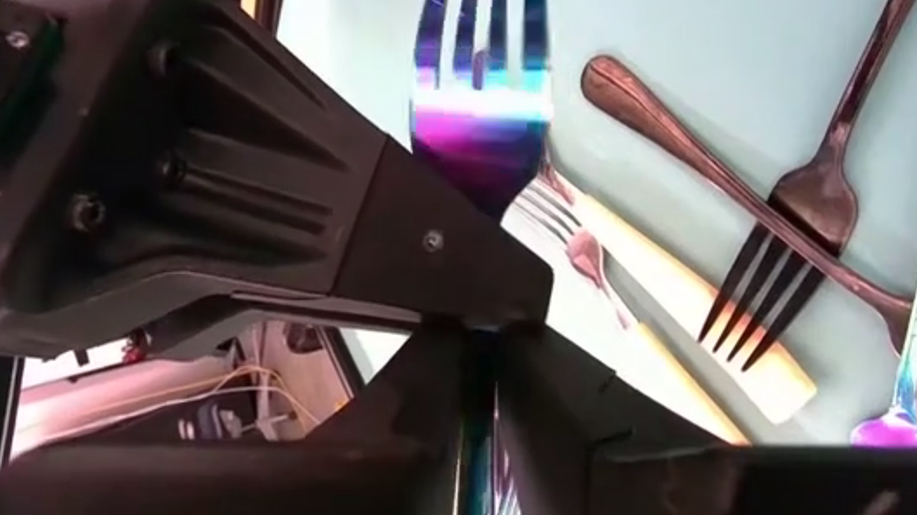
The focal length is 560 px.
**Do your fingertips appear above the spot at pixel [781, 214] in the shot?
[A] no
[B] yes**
A

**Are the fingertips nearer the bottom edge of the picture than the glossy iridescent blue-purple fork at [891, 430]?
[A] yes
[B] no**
B

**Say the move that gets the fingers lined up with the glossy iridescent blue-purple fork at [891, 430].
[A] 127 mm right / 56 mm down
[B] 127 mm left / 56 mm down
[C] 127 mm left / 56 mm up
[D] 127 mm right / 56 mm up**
A

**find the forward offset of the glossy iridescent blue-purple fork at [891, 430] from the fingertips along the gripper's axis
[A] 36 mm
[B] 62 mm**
A

